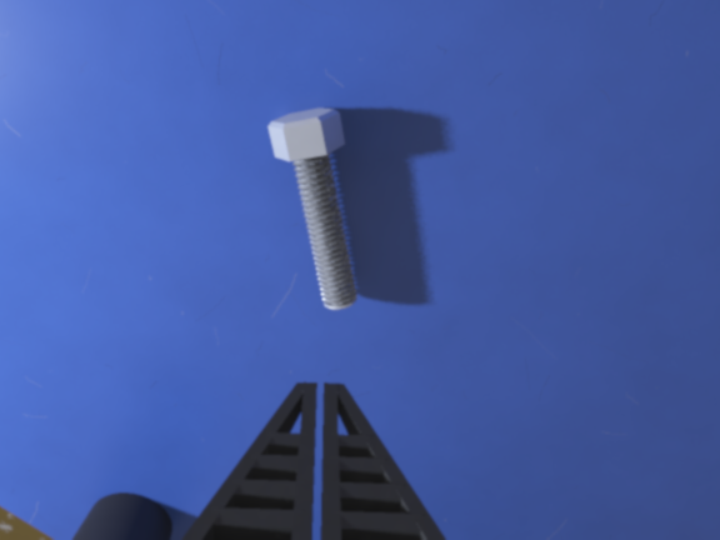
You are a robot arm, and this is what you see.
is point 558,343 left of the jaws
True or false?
false

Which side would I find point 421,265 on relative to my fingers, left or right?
right

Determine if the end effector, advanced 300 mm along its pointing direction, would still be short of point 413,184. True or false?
false

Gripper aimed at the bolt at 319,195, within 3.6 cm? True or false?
true

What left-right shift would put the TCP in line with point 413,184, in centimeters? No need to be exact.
right 4 cm

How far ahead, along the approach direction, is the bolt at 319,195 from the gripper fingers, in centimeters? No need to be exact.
roughly 10 cm

